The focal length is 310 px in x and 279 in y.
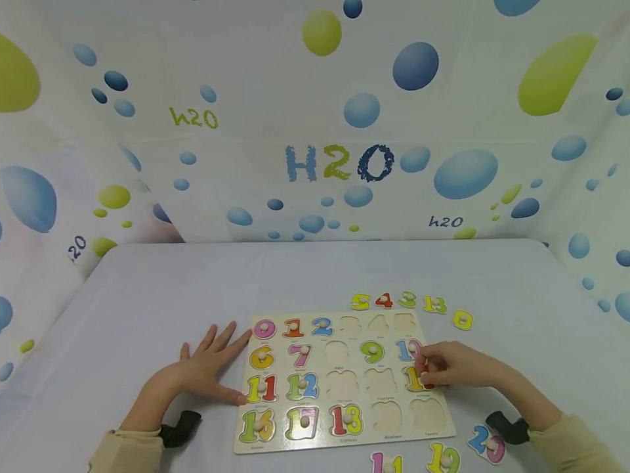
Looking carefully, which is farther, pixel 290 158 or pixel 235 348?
pixel 290 158

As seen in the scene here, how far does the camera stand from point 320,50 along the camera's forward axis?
43.0 cm

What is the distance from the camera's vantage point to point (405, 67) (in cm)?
45.0

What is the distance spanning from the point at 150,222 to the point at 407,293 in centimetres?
57.8

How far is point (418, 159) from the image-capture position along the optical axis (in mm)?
580

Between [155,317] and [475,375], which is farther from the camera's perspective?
[155,317]

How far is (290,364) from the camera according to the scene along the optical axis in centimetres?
49.6

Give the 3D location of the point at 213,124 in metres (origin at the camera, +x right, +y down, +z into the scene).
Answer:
(-0.167, -0.205, 0.531)

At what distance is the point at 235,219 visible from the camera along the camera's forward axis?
701 mm

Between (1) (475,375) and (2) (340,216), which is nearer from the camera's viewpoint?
(1) (475,375)

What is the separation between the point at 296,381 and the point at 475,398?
0.265 metres

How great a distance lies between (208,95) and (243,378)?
475 millimetres

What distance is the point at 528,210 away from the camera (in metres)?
0.727

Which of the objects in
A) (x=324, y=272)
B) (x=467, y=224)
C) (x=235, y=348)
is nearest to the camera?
(x=235, y=348)

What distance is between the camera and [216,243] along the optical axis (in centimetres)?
75.2

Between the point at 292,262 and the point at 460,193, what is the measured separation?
1.298ft

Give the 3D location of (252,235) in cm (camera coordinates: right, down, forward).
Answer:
(-14.3, -0.2, 73.8)

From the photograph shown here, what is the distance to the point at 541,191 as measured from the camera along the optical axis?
0.700 m

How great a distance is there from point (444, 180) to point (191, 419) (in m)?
0.609

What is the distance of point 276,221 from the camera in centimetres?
70.4

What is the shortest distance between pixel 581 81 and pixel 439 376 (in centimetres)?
64.6

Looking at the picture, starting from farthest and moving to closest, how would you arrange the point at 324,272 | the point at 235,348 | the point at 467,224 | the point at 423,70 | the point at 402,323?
the point at 467,224 > the point at 324,272 > the point at 402,323 > the point at 235,348 > the point at 423,70

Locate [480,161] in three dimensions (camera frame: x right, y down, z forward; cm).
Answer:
(31.8, -16.0, 58.3)
